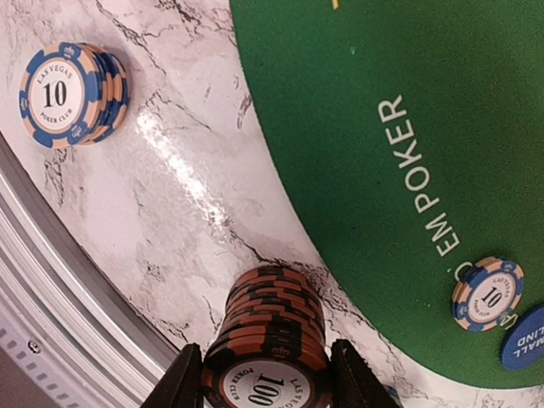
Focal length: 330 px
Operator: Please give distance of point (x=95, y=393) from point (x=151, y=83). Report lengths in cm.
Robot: 19.9 centimetres.
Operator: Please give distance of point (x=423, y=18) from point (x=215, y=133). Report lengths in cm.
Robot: 9.2 centimetres.
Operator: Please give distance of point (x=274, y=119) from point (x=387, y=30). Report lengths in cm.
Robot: 5.4 centimetres.
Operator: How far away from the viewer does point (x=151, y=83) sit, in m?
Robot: 0.113 metres.
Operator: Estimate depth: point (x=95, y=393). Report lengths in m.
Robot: 0.173 metres.
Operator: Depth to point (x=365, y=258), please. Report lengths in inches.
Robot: 5.1 inches.
